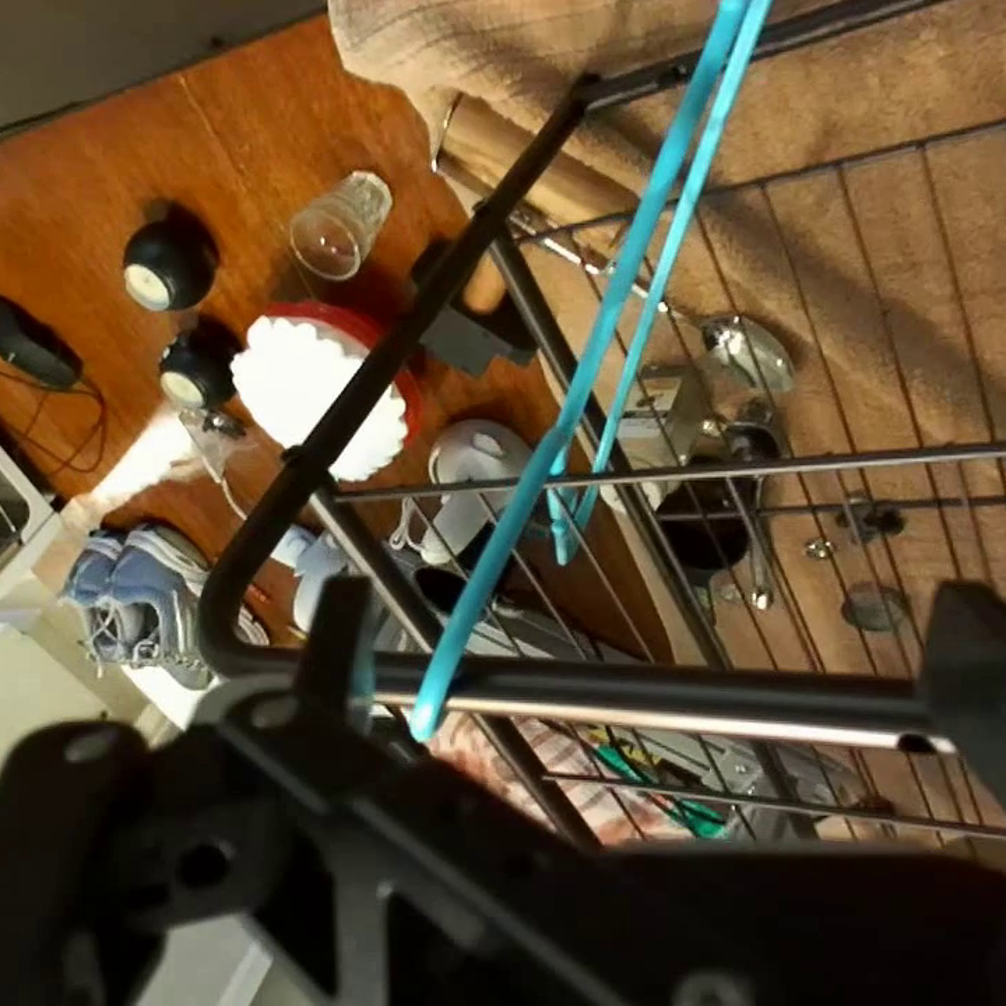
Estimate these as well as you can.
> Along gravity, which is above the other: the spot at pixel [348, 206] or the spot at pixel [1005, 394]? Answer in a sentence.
The one that's higher is the spot at pixel [348, 206].
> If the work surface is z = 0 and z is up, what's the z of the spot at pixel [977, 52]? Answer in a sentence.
Relative to the work surface, the height of the spot at pixel [977, 52] is 1.9 centimeters.
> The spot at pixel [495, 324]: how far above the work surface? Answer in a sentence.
The spot at pixel [495, 324] is 2.2 centimeters above the work surface.
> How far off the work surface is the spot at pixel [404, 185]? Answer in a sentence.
Relative to the work surface, the height of the spot at pixel [404, 185] is 0.0 centimeters.
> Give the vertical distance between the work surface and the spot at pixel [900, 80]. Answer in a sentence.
Measured up from the work surface, the spot at pixel [900, 80] is at 1.7 centimeters.
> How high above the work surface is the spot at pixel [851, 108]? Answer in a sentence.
Measured up from the work surface, the spot at pixel [851, 108] is at 1.5 centimeters.
